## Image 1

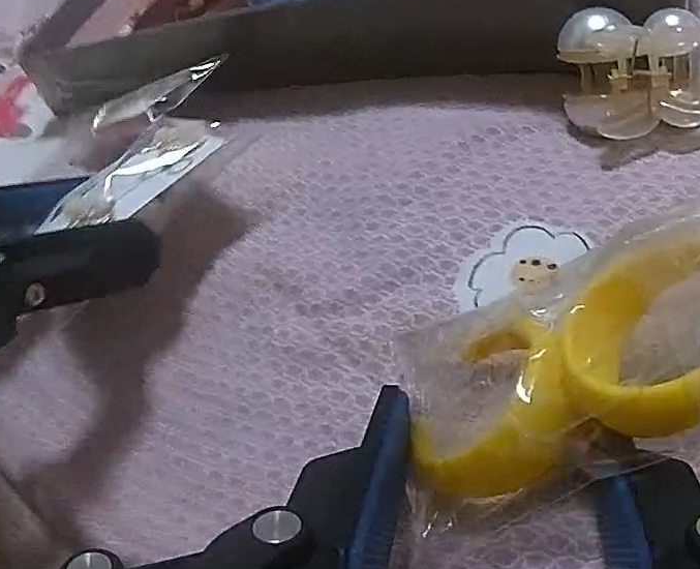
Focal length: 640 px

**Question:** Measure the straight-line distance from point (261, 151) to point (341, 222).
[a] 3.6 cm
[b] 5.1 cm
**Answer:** [b] 5.1 cm

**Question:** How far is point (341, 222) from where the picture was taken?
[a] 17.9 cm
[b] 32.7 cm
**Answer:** [a] 17.9 cm

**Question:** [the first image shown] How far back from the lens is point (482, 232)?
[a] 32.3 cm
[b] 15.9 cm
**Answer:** [b] 15.9 cm

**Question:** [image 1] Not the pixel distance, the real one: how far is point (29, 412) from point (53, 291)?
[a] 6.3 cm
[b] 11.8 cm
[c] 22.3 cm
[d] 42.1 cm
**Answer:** [a] 6.3 cm

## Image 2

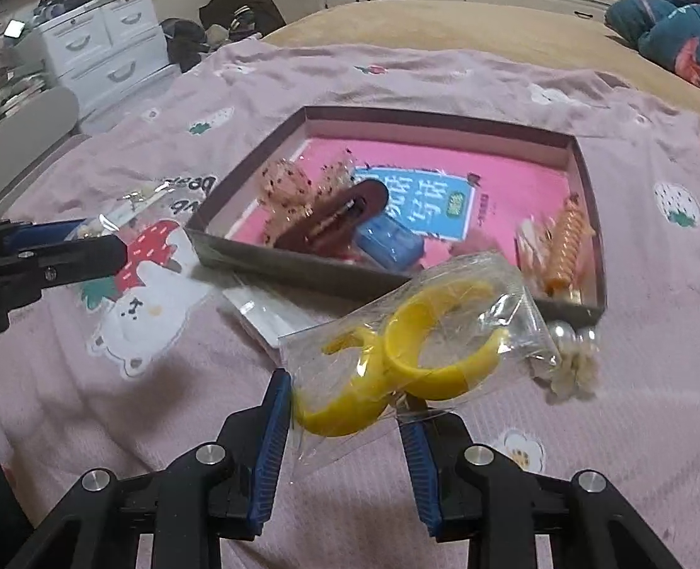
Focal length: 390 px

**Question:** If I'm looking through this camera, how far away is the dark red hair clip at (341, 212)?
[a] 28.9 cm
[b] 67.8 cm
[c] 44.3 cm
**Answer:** [a] 28.9 cm

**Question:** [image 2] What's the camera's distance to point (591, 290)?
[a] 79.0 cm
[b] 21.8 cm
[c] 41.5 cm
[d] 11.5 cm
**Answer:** [b] 21.8 cm

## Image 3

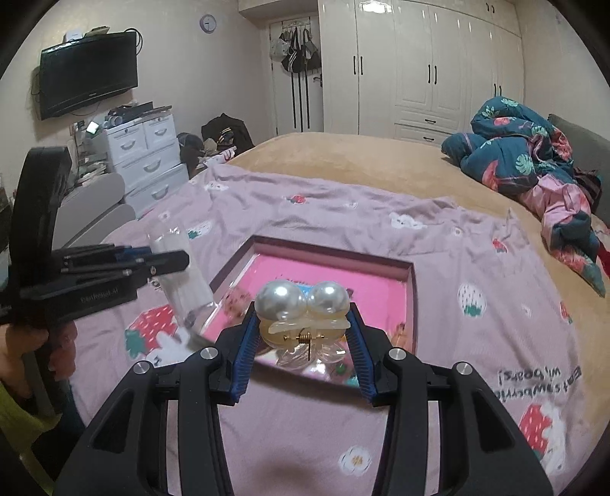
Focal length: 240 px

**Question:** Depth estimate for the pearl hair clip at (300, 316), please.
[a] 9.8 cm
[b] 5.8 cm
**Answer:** [a] 9.8 cm

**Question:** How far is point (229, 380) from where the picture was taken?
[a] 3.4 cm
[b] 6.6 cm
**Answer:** [b] 6.6 cm

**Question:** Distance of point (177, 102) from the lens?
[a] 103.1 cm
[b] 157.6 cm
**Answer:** [b] 157.6 cm

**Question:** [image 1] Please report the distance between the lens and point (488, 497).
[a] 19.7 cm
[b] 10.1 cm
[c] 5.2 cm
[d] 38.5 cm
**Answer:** [b] 10.1 cm

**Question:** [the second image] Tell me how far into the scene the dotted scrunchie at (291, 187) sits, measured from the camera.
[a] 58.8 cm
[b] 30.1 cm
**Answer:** [b] 30.1 cm

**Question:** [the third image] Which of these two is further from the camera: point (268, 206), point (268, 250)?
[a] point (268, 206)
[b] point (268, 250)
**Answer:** [a] point (268, 206)

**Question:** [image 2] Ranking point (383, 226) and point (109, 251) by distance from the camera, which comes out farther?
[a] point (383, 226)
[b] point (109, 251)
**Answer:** [a] point (383, 226)

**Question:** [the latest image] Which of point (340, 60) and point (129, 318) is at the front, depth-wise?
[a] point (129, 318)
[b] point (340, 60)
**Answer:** [a] point (129, 318)

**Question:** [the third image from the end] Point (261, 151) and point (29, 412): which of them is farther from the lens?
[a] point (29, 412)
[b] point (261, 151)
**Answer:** [b] point (261, 151)

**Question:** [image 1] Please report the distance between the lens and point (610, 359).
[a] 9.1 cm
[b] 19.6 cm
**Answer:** [a] 9.1 cm

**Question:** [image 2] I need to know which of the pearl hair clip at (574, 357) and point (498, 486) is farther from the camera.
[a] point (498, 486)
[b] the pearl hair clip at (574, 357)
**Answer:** [b] the pearl hair clip at (574, 357)

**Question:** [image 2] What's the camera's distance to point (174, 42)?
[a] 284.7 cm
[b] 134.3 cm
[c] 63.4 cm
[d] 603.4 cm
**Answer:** [b] 134.3 cm

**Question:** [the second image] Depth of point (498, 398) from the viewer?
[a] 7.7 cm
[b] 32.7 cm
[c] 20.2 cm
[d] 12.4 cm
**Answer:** [c] 20.2 cm

